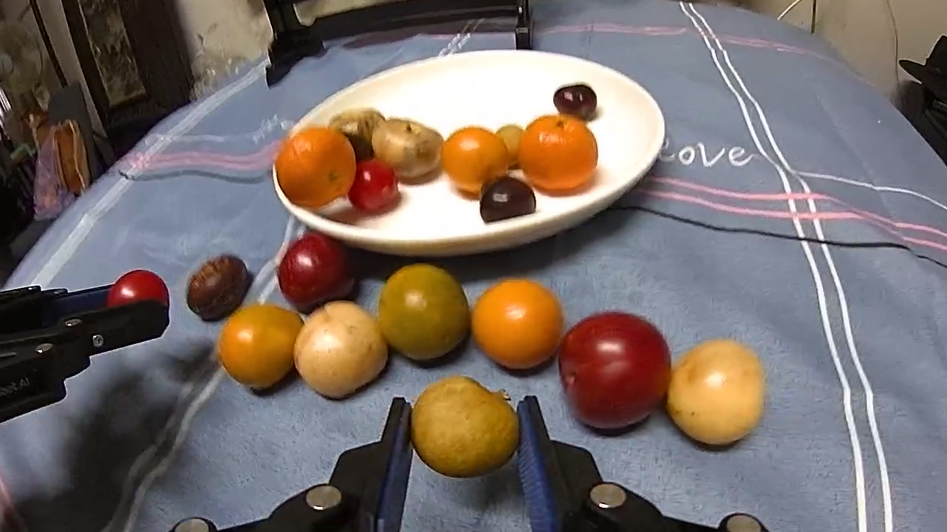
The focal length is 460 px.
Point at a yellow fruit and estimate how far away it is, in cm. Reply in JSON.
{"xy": [717, 382], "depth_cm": 13.6}
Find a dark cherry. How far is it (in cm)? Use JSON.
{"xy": [504, 199], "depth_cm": 21.8}
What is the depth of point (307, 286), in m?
0.208
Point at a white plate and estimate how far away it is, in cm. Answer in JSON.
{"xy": [492, 89], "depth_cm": 35.3}
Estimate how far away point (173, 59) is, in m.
1.203
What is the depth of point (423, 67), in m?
0.364
